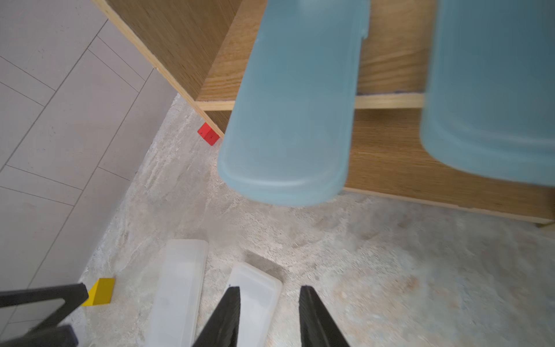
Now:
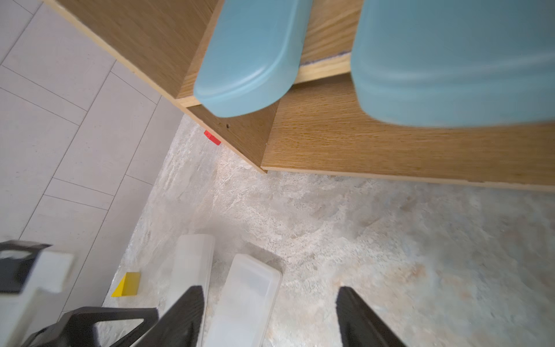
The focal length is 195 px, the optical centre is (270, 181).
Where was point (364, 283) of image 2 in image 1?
[364, 294]
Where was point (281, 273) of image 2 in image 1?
[282, 282]
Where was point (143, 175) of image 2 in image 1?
[118, 169]
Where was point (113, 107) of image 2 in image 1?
[88, 90]
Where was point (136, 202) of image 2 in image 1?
[109, 198]
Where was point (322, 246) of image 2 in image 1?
[323, 257]
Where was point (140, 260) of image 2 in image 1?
[115, 265]
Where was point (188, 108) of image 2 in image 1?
[206, 112]
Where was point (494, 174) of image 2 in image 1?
[480, 202]
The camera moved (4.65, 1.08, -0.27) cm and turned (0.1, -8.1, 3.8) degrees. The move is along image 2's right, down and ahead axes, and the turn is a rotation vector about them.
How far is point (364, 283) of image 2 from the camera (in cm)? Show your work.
Match in image 1: (364, 294)
Lens distortion: small, but non-square pixels can throw off triangulation
Depth ≈ 21.1 cm
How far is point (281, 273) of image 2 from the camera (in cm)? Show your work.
Match in image 1: (282, 282)
Lens distortion: small, but non-square pixels can throw off triangulation
Depth ≈ 26.5 cm
